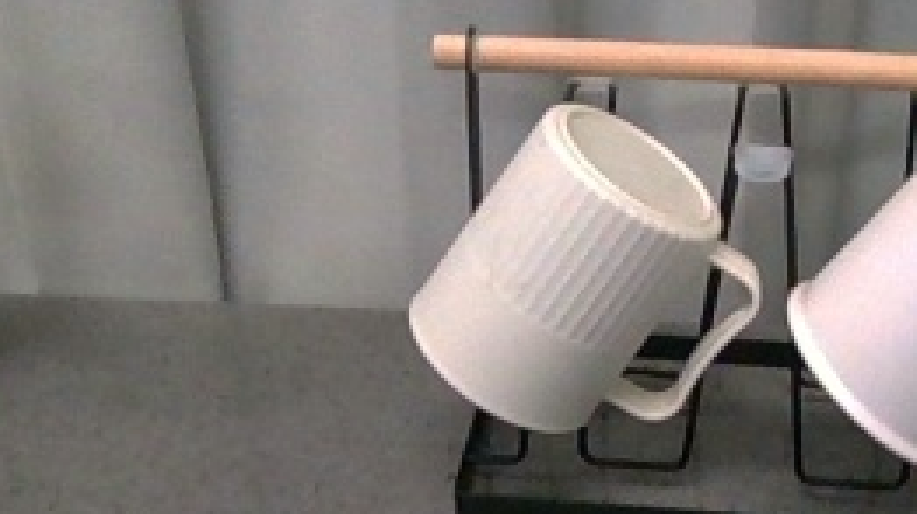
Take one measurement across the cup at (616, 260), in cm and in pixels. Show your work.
Physical size ≈ 11.3 cm
Opposite edges: (501, 419), (684, 167)
Size in the image = √((684 − 501)² + (419 − 167)²) = 311 px
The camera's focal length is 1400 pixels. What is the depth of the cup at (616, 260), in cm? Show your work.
Depth = focal length × physical size / size in the image = 1400 × 11.3 / 311 = 50.9 cm
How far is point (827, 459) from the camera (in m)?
0.588
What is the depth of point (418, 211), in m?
0.673
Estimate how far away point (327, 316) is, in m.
0.699
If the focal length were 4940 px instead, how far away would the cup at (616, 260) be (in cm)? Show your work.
Depth = focal length × physical size / size in the image = 4940 × 11.3 / 311 = 179.5 cm
